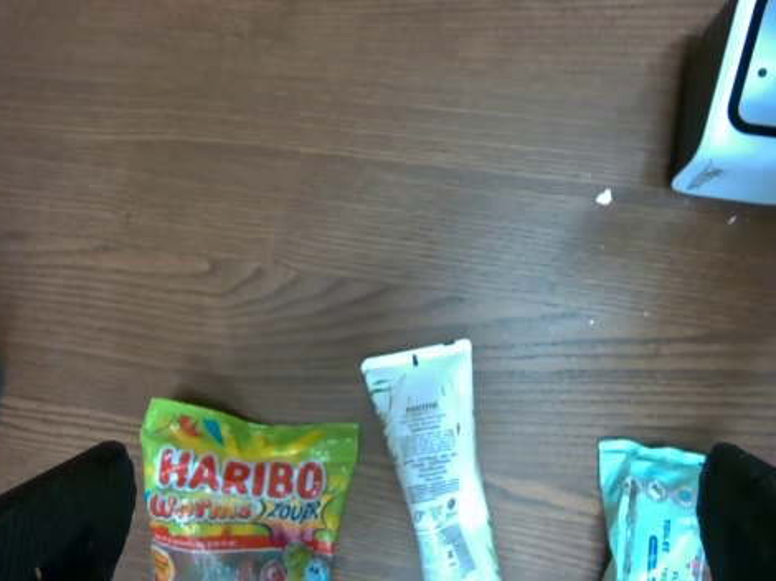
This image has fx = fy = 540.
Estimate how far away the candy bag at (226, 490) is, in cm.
34.7
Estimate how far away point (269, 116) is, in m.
0.403
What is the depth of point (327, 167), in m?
0.397
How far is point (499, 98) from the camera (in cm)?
39.4
